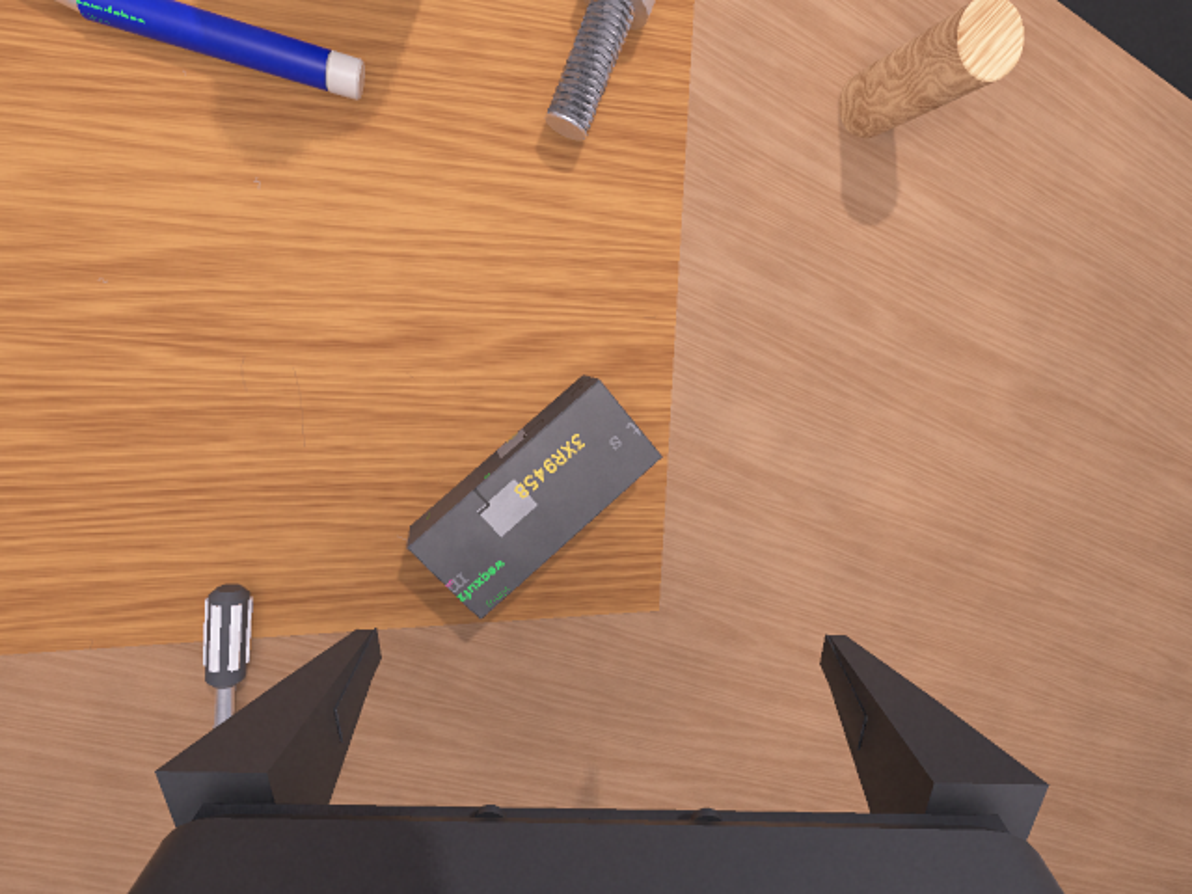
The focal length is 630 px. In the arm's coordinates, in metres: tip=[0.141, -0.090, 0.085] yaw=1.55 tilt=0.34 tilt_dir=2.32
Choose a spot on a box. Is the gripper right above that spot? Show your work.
Box: at (531, 496)
Where the gripper would land: (529, 507)
Offset right in the picture ≈ 0.001 m
Offset up in the picture ≈ 0.005 m
Picture right, in the arm's axes = (cos(yaw), sin(yaw)) = (cos(1.55), sin(1.55)) = (0.021, 1.000)
Picture up, in the arm's axes = (-sin(yaw), cos(yaw)) = (-1.000, 0.021)
Move = offset right * picture right + offset up * picture up = 0.001 * (0.021, 1.000) + 0.005 * (-1.000, 0.021) = (-0.005, 0.001) m
New position = tip + move = (0.141, -0.090) + (-0.005, 0.001) = (0.136, -0.089) m
Length of the move = sqrt((-0.005)^2 + 0.001^2) = 0.005 m
Lined up (within 0.02 m)? 0.005 < 0.02, so yes
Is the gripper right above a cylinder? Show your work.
Cylinder: at (934, 67)
Where the gripper would land: (529, 507)
Offset right in the picture ≈ 0.162 m
Offset up in the picture ≈ 0.183 m
Picture right, in the arm's axes = (cos(yaw), sin(yaw)) = (cos(1.55), sin(1.55)) = (0.021, 1.000)
Picture up, in the arm's axes = (-sin(yaw), cos(yaw)) = (-1.000, 0.021)
Move = offset right * picture right + offset up * picture up = 0.162 * (0.021, 1.000) + 0.183 * (-1.000, 0.021) = (-0.180, 0.166) m
New position = tip + move = (0.141, -0.090) + (-0.180, 0.166) = (-0.039, 0.076) m
Length of the move = sqrt((-0.180)^2 + 0.166^2) = 0.245 m
Lined up (within 0.02 m)? 0.245 >= 0.02, so no
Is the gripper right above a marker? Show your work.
Marker: at (230, 41)
Where the gripper would land: (529, 507)
Offset right in the picture ≈ -0.110 m
Offset up in the picture ≈ 0.183 m
Picture right, in the arm's axes = (cos(yaw), sin(yaw)) = (cos(1.55), sin(1.55)) = (0.021, 1.000)
Picture up, in the arm's axes = (-sin(yaw), cos(yaw)) = (-1.000, 0.021)
Move = offset right * picture right + offset up * picture up = -0.110 * (0.021, 1.000) + 0.183 * (-1.000, 0.021) = (-0.185, -0.106) m
New position = tip + move = (0.141, -0.090) + (-0.185, -0.106) = (-0.044, -0.196) m
Length of the move = sqrt((-0.185)^2 + (-0.106)^2) = 0.213 m
Lined up (within 0.02 m)? 0.213 >= 0.02, so no
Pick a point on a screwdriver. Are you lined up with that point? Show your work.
Screwdriver: at (226, 645)
Where the gripper would land: (529, 507)
Offset right in the picture ≈ -0.130 m
Offset up in the picture ≈ -0.059 m
Picture right, in the arm's axes = (cos(yaw), sin(yaw)) = (cos(1.55), sin(1.55)) = (0.021, 1.000)
Picture up, in the arm's axes = (-sin(yaw), cos(yaw)) = (-1.000, 0.021)
Move = offset right * picture right + offset up * picture up = -0.130 * (0.021, 1.000) + (-0.059) * (-1.000, 0.021) = (0.056, -0.131) m
New position = tip + move = (0.141, -0.090) + (0.056, -0.131) = (0.197, -0.221) m
Length of the move = sqrt(0.056^2 + (-0.131)^2) = 0.142 m
Lined up (within 0.02 m)? 0.142 >= 0.02, so no
